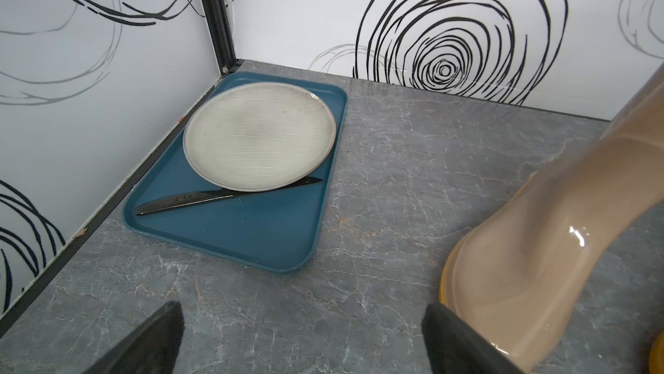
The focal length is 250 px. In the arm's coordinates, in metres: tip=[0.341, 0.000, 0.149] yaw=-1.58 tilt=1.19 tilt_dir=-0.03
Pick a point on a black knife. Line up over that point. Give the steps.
Black knife: at (200, 201)
Spot straight below the gripper: (299, 360)
Error right in the picture ≈ -0.116 m
Error up in the picture ≈ 0.142 m
Picture right, in the arm's axes = (cos(yaw), sin(yaw)) = (cos(-1.58), sin(-1.58)) = (-0.009, -1.000)
Picture up, in the arm's axes = (-sin(yaw), cos(yaw)) = (1.000, -0.009)
Move = error right · picture right + error up · picture up = -0.116 · (-0.009, -1.000) + 0.142 · (1.000, -0.009) = (0.143, 0.115) m
Target = tip + move = (0.341, 0.000) + (0.143, 0.115) = (0.484, 0.115) m
Distance to move = √(0.143² + 0.115²) = 0.184 m
Lined up to begin with (within 0.02 m)? 0.184 ≥ 0.02, so no
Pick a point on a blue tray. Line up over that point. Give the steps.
Blue tray: at (258, 237)
Spot straight below the gripper: (299, 360)
Error right in the picture ≈ -0.045 m
Error up in the picture ≈ 0.102 m
Picture right, in the arm's axes = (cos(yaw), sin(yaw)) = (cos(-1.58), sin(-1.58)) = (-0.009, -1.000)
Picture up, in the arm's axes = (-sin(yaw), cos(yaw)) = (1.000, -0.009)
Move = error right · picture right + error up · picture up = -0.045 · (-0.009, -1.000) + 0.102 · (1.000, -0.009) = (0.102, 0.044) m
Target = tip + move = (0.341, 0.000) + (0.102, 0.044) = (0.443, 0.044) m
Distance to move = √(0.102² + 0.044²) = 0.111 m
Lined up to begin with (within 0.02 m)? 0.111 ≥ 0.02, so no
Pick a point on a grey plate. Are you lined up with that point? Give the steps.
Grey plate: at (258, 136)
Spot straight below the gripper: (299, 360)
Error right in the picture ≈ -0.059 m
Error up in the picture ≈ 0.238 m
Picture right, in the arm's axes = (cos(yaw), sin(yaw)) = (cos(-1.58), sin(-1.58)) = (-0.009, -1.000)
Picture up, in the arm's axes = (-sin(yaw), cos(yaw)) = (1.000, -0.009)
Move = error right · picture right + error up · picture up = -0.059 · (-0.009, -1.000) + 0.238 · (1.000, -0.009) = (0.239, 0.057) m
Target = tip + move = (0.341, 0.000) + (0.239, 0.057) = (0.580, 0.057) m
Distance to move = √(0.239² + 0.057²) = 0.246 m
Lined up (within 0.02 m)? 0.246 ≥ 0.02, so no
